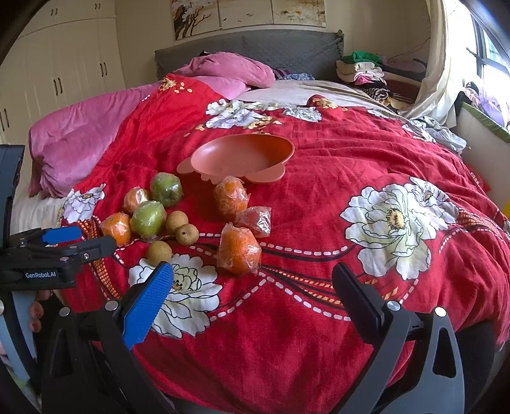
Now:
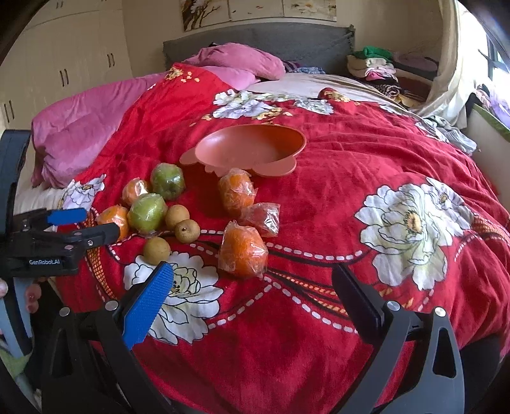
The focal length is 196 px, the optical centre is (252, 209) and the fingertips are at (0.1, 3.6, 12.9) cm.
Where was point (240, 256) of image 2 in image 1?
[236, 254]
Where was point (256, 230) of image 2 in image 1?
[250, 230]
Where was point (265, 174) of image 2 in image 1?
[257, 180]
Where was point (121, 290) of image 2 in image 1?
[125, 291]
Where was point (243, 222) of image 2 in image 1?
[238, 224]
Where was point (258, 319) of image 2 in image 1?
[256, 310]
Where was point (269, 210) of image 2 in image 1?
[261, 213]
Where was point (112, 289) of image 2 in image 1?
[117, 291]
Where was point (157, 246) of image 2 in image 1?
[160, 249]
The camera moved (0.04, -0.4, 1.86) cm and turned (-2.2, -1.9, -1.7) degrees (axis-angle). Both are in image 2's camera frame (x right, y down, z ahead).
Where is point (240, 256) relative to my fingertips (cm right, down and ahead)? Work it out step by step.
Match in image 1: (236, 254)
Lens distortion: too large to triangulate
Depth by eye ≈ 13.6 cm
Right of the camera = (x - centre x) × depth / focal length = (240 - 252) × 13.6 / 196 = -0.8 cm
Down from the camera = (y - centre y) × depth / focal length = (256 - 209) × 13.6 / 196 = 3.3 cm
From the fingertips = (right, down, depth) - fingertips = (-0.8, 3.3, 13.6) - (0.1, 3.6, 12.9) = (-0.9, -0.3, 0.7) cm
Between the fingers? maybe
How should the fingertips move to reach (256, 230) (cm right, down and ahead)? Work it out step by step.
Match in image 1: (250, 230)
Lens distortion: small
Corrected for the turn = (250, 230) rotated by (2.2, 1.9, 1.7) degrees = (256, 222)
Disparity in y = 222 - 230 = -8 px, too small to triangulate
Depth by eye ≈ 15.3 cm
Right of the camera = (x - centre x) × depth / focal length = (256 - 252) × 15.3 / 196 = 0.3 cm
Down from the camera = (y - centre y) × depth / focal length = (230 - 209) × 15.3 / 196 = 1.6 cm
From the fingertips = (right, down, depth) - fingertips = (0.3, 1.6, 15.3) - (0.1, 3.6, 12.9) = (0.2, -2.0, 2.4) cm
Between the fingers? no
